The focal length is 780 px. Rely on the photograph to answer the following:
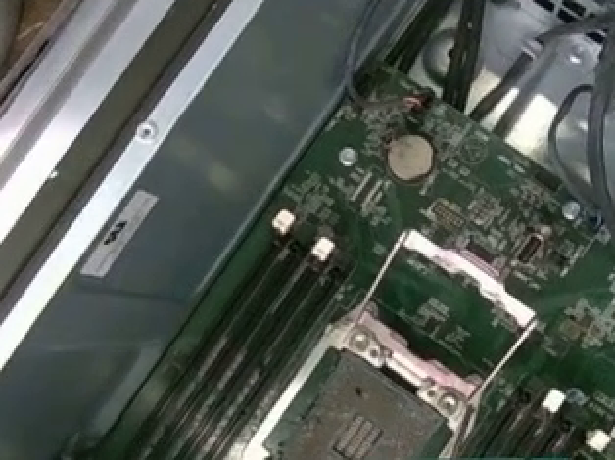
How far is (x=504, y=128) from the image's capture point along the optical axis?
35.1 cm

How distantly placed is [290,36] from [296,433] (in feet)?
0.548

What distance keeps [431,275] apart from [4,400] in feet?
0.566

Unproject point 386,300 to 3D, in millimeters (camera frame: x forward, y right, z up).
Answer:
(337, 35, -31)

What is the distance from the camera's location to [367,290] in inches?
13.33

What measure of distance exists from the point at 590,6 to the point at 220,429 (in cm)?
23.9

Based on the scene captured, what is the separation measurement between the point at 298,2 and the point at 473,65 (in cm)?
13.6

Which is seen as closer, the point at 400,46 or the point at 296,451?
the point at 296,451

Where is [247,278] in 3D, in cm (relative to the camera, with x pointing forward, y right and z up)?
(34.3, -2.5, -2.1)

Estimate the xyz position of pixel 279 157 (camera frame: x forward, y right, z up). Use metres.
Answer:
(0.330, -0.011, 0.030)

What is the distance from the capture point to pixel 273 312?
13.49 inches

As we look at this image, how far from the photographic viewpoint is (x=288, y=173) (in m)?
0.350

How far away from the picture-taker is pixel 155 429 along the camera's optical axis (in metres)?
0.345

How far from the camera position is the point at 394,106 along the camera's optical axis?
13.33 inches

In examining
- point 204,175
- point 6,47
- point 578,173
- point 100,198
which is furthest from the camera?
point 6,47

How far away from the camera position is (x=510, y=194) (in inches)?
13.14

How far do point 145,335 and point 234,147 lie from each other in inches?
3.63

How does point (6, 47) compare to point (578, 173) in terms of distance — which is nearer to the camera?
point (578, 173)

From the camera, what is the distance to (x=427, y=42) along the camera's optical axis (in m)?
0.364

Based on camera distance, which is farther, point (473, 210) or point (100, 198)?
point (473, 210)

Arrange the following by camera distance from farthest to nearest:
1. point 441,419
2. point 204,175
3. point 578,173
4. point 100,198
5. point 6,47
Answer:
1. point 6,47
2. point 578,173
3. point 441,419
4. point 204,175
5. point 100,198

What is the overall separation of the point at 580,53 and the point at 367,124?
0.104 m

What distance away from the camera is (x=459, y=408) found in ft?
1.056
